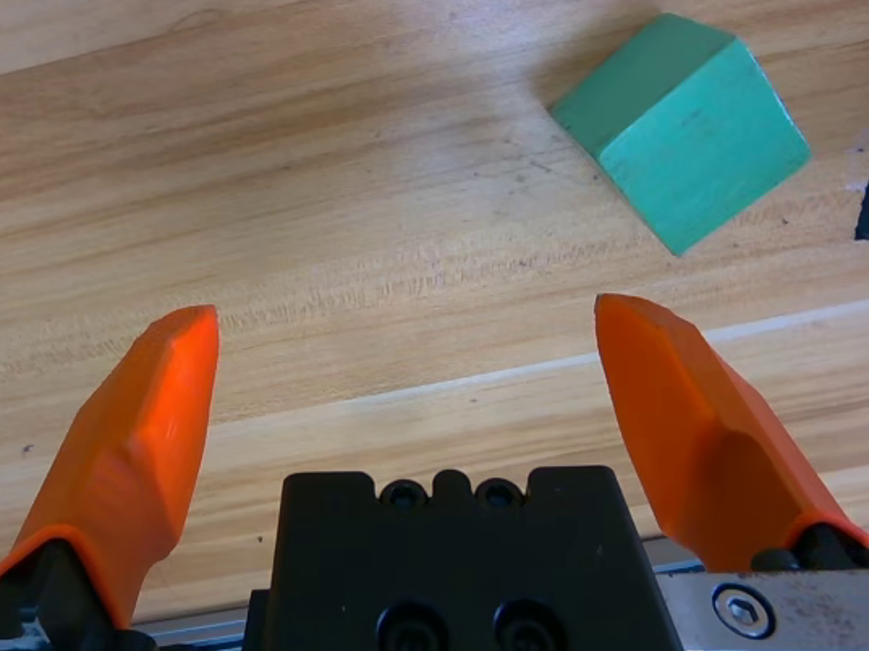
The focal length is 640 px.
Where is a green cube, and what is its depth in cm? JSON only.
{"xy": [682, 117], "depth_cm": 15.0}
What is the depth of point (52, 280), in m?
0.213
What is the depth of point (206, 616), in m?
0.308
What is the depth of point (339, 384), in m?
0.240
